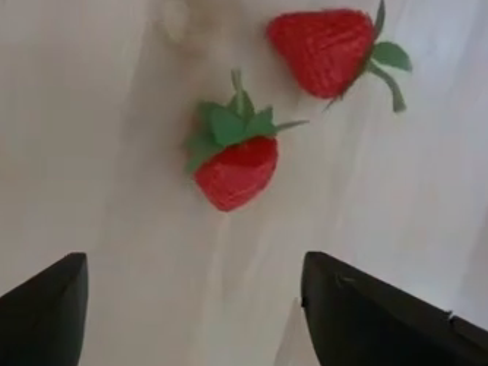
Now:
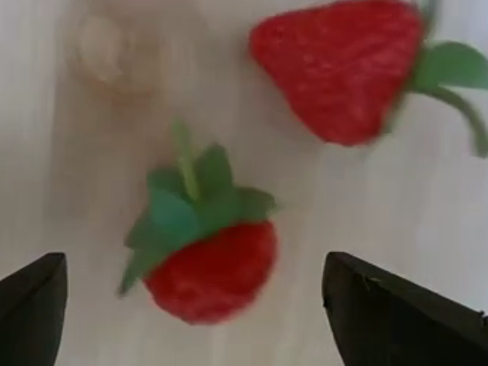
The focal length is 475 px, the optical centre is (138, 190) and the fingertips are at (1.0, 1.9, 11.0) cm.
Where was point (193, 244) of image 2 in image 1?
[232, 146]
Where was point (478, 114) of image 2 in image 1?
[397, 88]
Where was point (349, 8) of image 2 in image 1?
[334, 14]
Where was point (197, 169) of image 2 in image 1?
[245, 98]
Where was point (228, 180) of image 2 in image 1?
[253, 111]
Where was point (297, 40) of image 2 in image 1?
[301, 28]
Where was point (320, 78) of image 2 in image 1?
[314, 53]
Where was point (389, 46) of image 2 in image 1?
[356, 39]
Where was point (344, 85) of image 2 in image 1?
[329, 59]
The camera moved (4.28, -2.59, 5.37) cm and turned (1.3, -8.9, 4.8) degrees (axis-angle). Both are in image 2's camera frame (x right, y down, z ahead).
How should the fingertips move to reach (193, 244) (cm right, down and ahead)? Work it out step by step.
In image 1: (232, 146)
Lens distortion: small
With the camera's turn undone = (232, 146) rotated by (-1.3, 8.9, -4.8) degrees = (308, 144)
Parallax in x = 308 - 193 = 115 px
Pixels from centre = 308 - 138 = 170 px
Depth = (focal length * move right - pixels from centre * move ahead) / parallax = (475 * 4.28 - 170 * 5.37) / 115 = (2033 - 912.9) / 115 = 1120.1 / 115 = 9.7 cm
Right of the camera = (x - centre x) * depth / focal length = (193 - 138) * 9.7 / 475 = 1.1 cm
Down from the camera = (y - centre y) * depth / focal length = (244 - 190) * 9.7 / 475 = 1.1 cm
From the fingertips = (right, down, depth) - fingertips = (1.1, 1.1, 9.7) - (1.0, 1.9, 11.0) = (0.1, -0.8, -1.3) cm
Between the fingers? maybe
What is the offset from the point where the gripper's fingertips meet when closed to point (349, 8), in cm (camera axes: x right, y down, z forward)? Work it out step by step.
In image 1: (334, 14)
Lens distortion: small
With the camera's turn undone = (334, 14) rotated by (-1.3, 8.9, -4.8) degrees = (408, -7)
Parallax in x = 408 - 349 = 59 px
Pixels from centre = 408 - 138 = 270 px
Depth = (focal length * move right - pixels from centre * move ahead) / parallax = (475 * 4.28 - 270 * 5.37) / 59 = (2033 - 1449.9) / 59 = 583.1 / 59 = 9.9 cm
Right of the camera = (x - centre x) * depth / focal length = (349 - 138) * 9.9 / 475 = 4.4 cm
Down from the camera = (y - centre y) * depth / focal length = (8 - 190) * 9.9 / 475 = -3.8 cm
From the fingertips = (right, down, depth) - fingertips = (4.4, -3.8, 9.9) - (1.0, 1.9, 11.0) = (3.4, -5.7, -1.1) cm
Between the fingers? no
